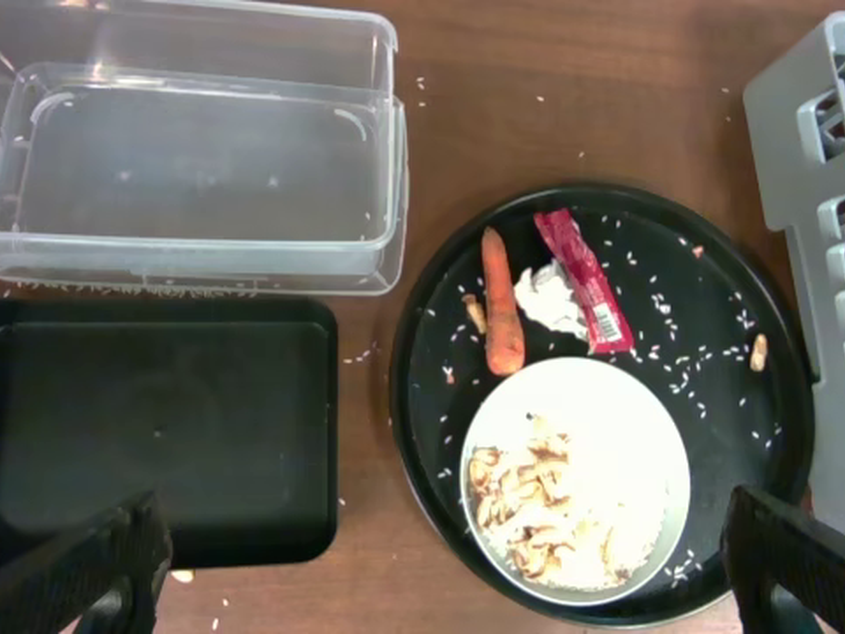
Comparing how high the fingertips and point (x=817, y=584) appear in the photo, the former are higher.
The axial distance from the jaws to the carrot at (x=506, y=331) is 13.2 in.
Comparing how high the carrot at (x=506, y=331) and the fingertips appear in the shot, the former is higher.
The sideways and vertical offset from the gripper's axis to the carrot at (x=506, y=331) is 1.7 in right and 5.5 in down.
